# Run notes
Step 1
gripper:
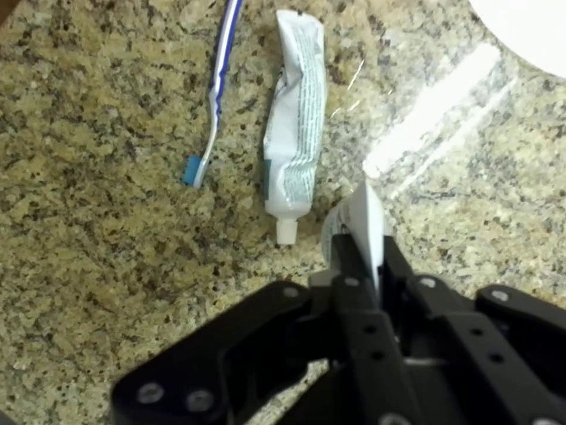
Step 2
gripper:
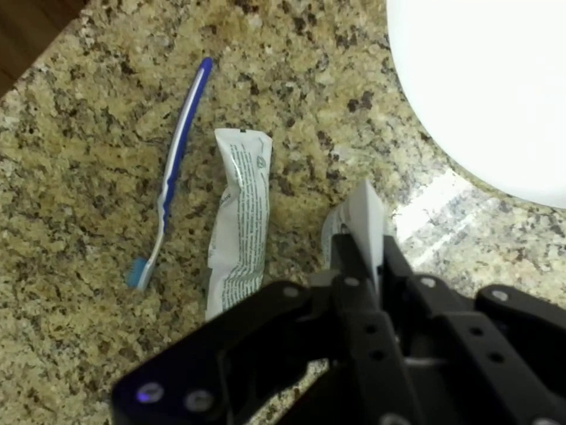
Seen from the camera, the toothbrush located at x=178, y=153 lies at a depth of 33 cm.
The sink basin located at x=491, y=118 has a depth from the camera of 31 cm.
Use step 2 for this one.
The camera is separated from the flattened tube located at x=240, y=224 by 31 cm.
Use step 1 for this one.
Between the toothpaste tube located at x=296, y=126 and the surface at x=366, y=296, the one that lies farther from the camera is the toothpaste tube located at x=296, y=126.
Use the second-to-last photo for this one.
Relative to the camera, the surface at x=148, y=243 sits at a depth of 37 cm.
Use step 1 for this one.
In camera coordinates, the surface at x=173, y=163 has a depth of 36 cm.
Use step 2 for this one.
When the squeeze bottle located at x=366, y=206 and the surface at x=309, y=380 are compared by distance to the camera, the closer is the squeeze bottle located at x=366, y=206.
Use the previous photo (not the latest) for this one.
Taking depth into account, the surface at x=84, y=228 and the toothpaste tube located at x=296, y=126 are 20 cm apart.
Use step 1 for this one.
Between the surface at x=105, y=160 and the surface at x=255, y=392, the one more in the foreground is the surface at x=255, y=392.
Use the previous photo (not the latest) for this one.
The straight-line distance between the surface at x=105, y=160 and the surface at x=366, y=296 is 30 cm.
